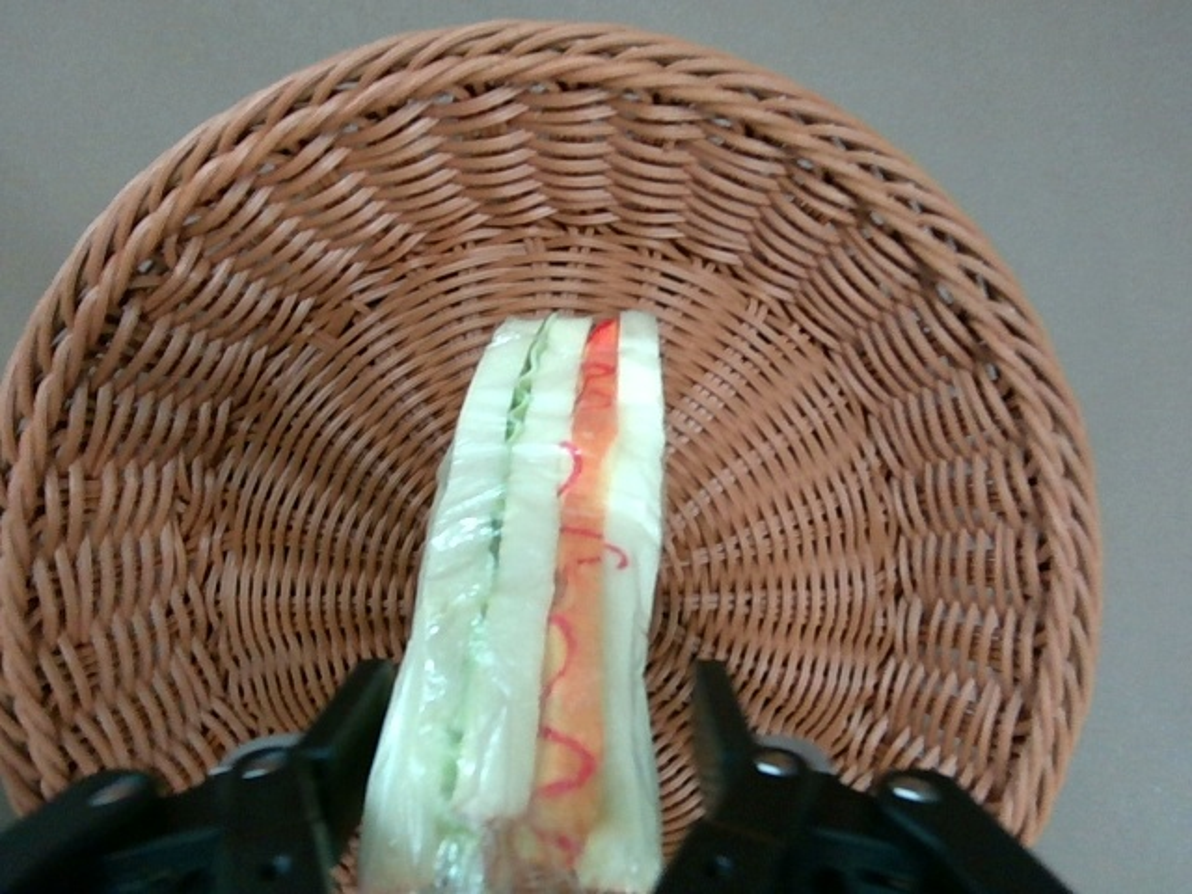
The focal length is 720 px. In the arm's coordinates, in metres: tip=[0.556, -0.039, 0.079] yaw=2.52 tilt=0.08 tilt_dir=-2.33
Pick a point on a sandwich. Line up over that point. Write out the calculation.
Sandwich: at (559, 557)
Going straight down, the gripper lands at: (547, 687)
Offset right in the picture ~ 0.004 m
Offset up in the picture ~ 0.034 m
Picture right, in the arm's axes = (cos(yaw), sin(yaw)) = (cos(2.52), sin(2.52)) = (-0.813, 0.582)
Picture up, in the arm's axes = (-sin(yaw), cos(yaw)) = (-0.582, -0.813)
Move = offset right * picture right + offset up * picture up = 0.004 * (-0.813, 0.582) + 0.034 * (-0.582, -0.813) = (-0.023, -0.025) m
Target = tip + move = (0.556, -0.039) + (-0.023, -0.025) = (0.533, -0.064) m
Distance to move = sqrt((-0.023)**2 + (-0.025)**2) = 0.034 m
Lined up already (within 0.02 m)? 0.034 >= 0.02, so no
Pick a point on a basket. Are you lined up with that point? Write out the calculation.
Basket: at (224, 373)
Going straight down, the gripper lands at: (547, 687)
Offset right in the picture ~ -0.097 m
Offset up in the picture ~ 0.074 m
Picture right, in the arm's axes = (cos(yaw), sin(yaw)) = (cos(2.52), sin(2.52)) = (-0.813, 0.582)
Picture up, in the arm's axes = (-sin(yaw), cos(yaw)) = (-0.582, -0.813)
Move = offset right * picture right + offset up * picture up = -0.097 * (-0.813, 0.582) + 0.074 * (-0.582, -0.813) = (0.036, -0.117) m
Target = tip + move = (0.556, -0.039) + (0.036, -0.117) = (0.592, -0.156) m
Distance to move = sqrt(0.036**2 + (-0.117)**2) = 0.122 m
Lined up (within 0.02 m)? 0.122 >= 0.02, so no
